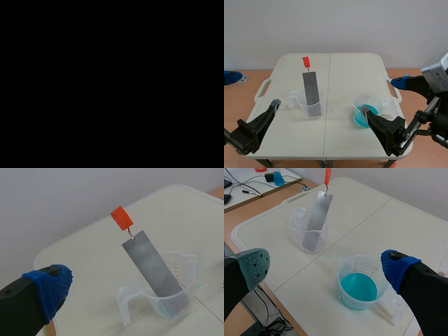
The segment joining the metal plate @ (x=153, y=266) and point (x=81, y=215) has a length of 49.9 cm.
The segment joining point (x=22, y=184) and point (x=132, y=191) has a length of 38.7 cm.
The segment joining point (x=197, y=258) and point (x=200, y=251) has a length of 2.2 cm.
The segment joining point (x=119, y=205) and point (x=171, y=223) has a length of 32.0 cm.
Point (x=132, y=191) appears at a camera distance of 78.3 cm.
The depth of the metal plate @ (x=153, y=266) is 31.3 cm.
